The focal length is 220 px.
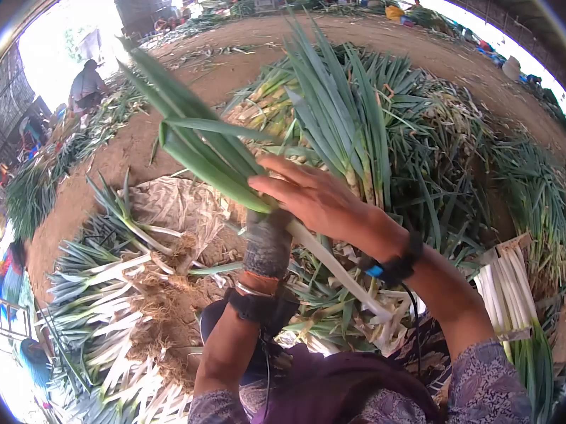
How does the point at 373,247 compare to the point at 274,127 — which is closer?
the point at 373,247

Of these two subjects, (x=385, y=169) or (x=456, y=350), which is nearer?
(x=456, y=350)

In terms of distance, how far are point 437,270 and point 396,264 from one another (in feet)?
0.175

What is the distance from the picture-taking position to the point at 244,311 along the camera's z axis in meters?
0.264

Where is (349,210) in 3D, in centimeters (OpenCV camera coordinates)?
(7.7, -0.2, 24.4)

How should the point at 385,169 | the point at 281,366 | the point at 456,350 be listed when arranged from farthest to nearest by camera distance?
the point at 385,169
the point at 281,366
the point at 456,350

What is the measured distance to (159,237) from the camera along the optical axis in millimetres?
898

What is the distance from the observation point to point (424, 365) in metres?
0.273

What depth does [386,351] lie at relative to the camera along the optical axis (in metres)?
0.473

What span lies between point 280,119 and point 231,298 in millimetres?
729

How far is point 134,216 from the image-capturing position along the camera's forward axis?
3.279 feet

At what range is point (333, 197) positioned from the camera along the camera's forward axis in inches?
9.71

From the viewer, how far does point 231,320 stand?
26.2 centimetres

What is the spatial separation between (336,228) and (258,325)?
17.6cm

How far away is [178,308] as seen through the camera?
2.460 feet

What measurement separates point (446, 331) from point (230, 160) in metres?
0.393

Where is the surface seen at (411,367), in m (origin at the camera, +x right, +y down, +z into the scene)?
(0.261, 0.311, 0.297)

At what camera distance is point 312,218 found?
253 millimetres

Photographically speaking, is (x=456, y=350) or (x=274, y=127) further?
(x=274, y=127)

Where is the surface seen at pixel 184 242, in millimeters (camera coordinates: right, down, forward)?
(-422, 126, 856)

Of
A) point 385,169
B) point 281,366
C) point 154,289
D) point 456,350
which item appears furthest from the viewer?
point 154,289

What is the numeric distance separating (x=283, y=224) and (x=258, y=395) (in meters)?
0.318

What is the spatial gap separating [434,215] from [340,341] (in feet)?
1.788
